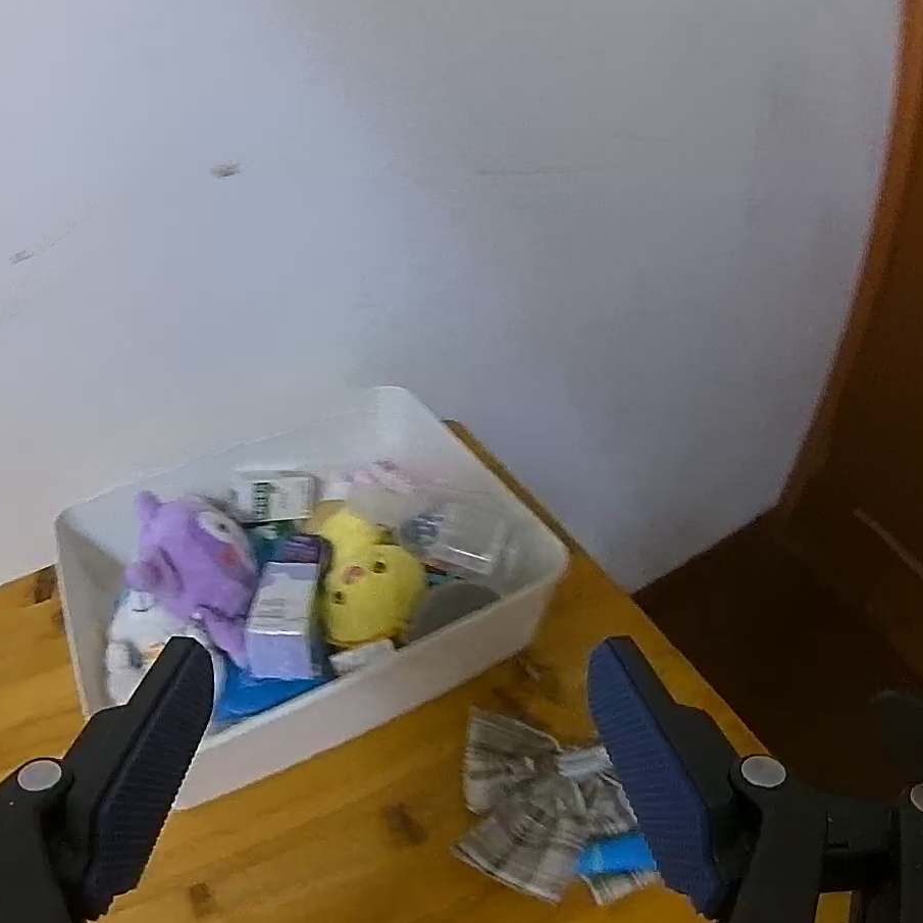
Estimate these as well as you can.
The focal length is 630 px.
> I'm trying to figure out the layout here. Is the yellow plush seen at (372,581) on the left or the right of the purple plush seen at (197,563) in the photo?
right
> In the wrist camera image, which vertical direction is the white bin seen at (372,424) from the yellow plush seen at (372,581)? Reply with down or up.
up
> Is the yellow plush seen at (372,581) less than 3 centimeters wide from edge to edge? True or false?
false
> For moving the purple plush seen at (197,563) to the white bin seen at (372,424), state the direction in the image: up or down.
up
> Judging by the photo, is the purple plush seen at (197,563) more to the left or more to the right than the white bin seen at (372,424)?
left
